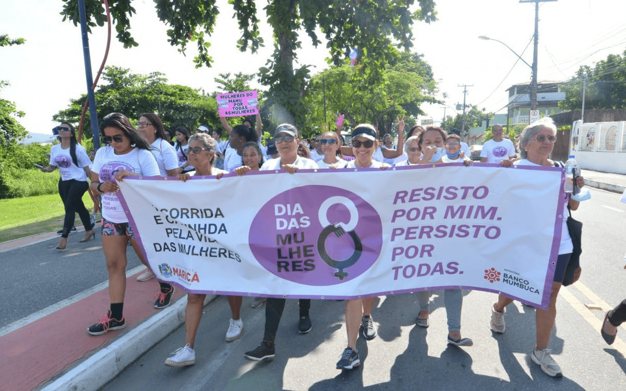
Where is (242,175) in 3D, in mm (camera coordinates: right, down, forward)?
(-564, -156, 3248)

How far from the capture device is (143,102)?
36.6m

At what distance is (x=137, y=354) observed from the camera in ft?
11.0

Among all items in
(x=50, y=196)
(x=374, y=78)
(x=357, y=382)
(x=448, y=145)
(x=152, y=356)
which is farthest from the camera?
(x=50, y=196)

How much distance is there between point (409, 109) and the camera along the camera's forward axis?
43.9 m

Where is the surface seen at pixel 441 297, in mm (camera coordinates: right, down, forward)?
(1454, 1153, 4602)

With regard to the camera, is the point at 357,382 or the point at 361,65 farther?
the point at 361,65

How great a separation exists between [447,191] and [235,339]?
225 centimetres

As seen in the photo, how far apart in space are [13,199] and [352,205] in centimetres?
2097

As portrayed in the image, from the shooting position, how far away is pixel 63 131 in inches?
254

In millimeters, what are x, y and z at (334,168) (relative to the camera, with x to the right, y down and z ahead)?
(167, -212, 3211)

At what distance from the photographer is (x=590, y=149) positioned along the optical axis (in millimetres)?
23984

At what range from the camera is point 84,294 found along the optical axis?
181 inches

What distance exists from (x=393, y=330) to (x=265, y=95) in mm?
5729

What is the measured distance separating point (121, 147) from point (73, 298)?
2.06 meters

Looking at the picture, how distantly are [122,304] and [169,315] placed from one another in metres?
0.45

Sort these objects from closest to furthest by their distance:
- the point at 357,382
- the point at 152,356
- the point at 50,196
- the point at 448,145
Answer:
the point at 357,382, the point at 152,356, the point at 448,145, the point at 50,196

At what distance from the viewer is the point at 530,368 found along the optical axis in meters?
3.00

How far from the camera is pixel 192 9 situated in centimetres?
905

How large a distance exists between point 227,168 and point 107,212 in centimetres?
219

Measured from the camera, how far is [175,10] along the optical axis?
8484 millimetres

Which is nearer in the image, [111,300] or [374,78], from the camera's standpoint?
[111,300]

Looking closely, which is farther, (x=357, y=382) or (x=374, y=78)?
(x=374, y=78)
